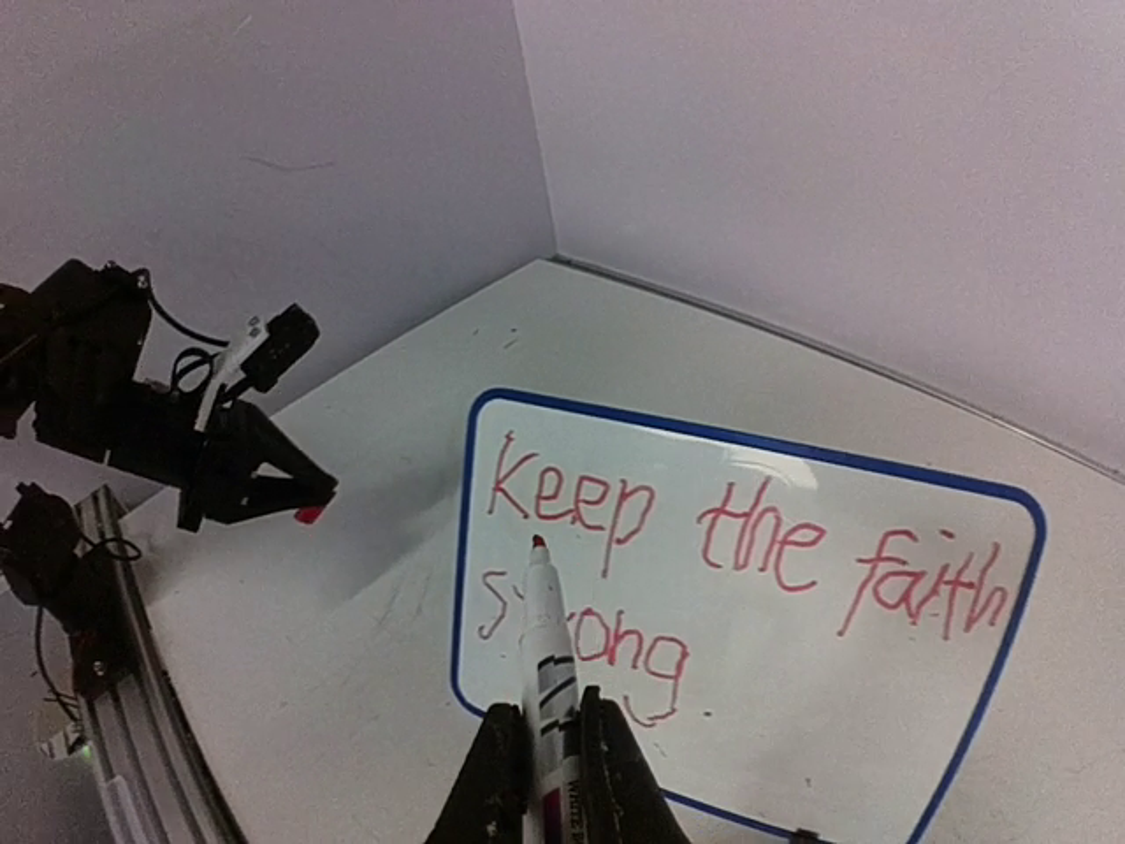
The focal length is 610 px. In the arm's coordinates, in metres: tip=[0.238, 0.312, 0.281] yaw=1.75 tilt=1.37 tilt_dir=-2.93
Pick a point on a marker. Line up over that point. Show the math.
Marker: at (556, 822)
Going straight down, the gripper lands at: (561, 731)
Gap right in the image ≈ 0.001 m
Gap up in the image ≈ -0.021 m
Image right, in the arm's axes = (cos(yaw), sin(yaw)) = (cos(1.75), sin(1.75)) = (-0.178, 0.984)
Image up, in the arm's axes = (-sin(yaw), cos(yaw)) = (-0.984, -0.178)
Move = gap right × image right + gap up × image up = 0.001 × (-0.178, 0.984) + (-0.021) × (-0.984, -0.178) = (0.020, 0.005) m
New position = tip + move = (0.238, 0.312) + (0.020, 0.005) = (0.258, 0.317) m
Distance to move = √(0.020² + 0.005²) = 0.021 m
Lined up to begin with (within 0.02 m)? 0.021 ≥ 0.02, so no
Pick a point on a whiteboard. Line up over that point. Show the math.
Whiteboard: at (795, 614)
Going straight down, the gripper lands at: (561, 731)
Gap right in the image ≈ 0.090 m
Gap up in the image ≈ 0.107 m
Image right, in the arm's axes = (cos(yaw), sin(yaw)) = (cos(1.75), sin(1.75)) = (-0.178, 0.984)
Image up, in the arm's axes = (-sin(yaw), cos(yaw)) = (-0.984, -0.178)
Move = gap right × image right + gap up × image up = 0.090 × (-0.178, 0.984) + 0.107 × (-0.984, -0.178) = (-0.121, 0.070) m
New position = tip + move = (0.238, 0.312) + (-0.121, 0.070) = (0.117, 0.382) m
Distance to move = √((-0.121)² + 0.070²) = 0.140 m
Lined up to begin with (within 0.02 m)? 0.140 ≥ 0.02, so no
